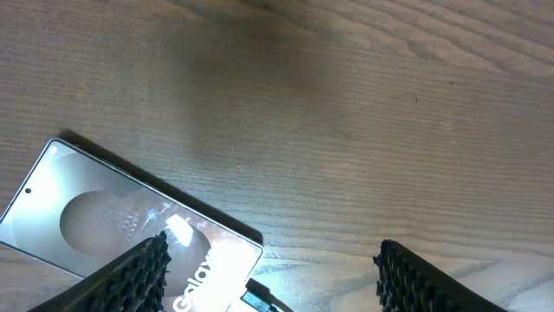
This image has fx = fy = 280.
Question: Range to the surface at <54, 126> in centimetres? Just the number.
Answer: 18.6

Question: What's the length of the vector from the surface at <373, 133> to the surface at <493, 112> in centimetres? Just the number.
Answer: 12.7

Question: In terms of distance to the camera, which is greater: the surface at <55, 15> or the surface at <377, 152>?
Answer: surface at <377, 152>

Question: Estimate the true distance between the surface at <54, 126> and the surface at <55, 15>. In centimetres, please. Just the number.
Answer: 7.3

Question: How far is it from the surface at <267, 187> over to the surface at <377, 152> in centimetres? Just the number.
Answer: 9.9

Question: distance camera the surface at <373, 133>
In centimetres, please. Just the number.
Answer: 23.6

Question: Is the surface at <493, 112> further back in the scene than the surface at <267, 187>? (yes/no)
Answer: yes

